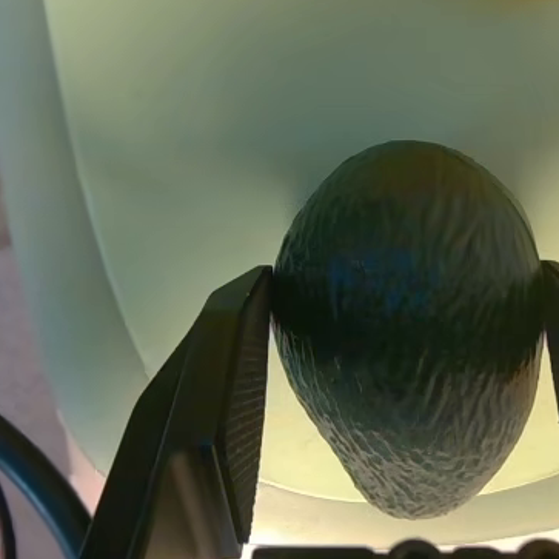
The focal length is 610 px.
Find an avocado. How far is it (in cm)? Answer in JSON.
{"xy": [405, 290], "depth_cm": 10.8}
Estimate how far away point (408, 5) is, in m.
0.140
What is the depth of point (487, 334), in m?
0.111
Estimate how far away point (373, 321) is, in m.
0.109
